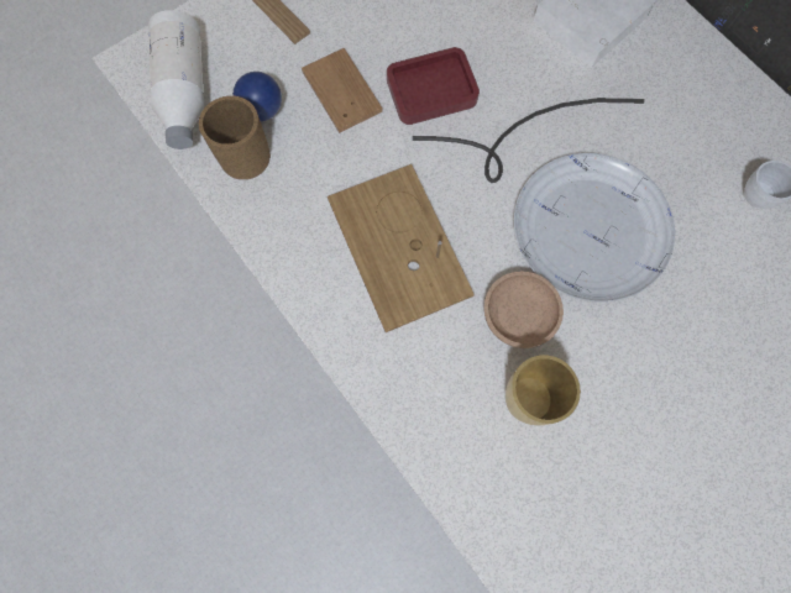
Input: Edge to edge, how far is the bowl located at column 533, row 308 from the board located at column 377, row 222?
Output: 16 millimetres
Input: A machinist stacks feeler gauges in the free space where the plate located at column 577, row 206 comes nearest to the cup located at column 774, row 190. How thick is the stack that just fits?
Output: 91 millimetres
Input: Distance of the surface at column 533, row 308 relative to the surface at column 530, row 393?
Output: 93 millimetres
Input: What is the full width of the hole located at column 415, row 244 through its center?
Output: 14 millimetres
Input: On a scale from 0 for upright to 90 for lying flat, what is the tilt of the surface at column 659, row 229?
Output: 67 deg
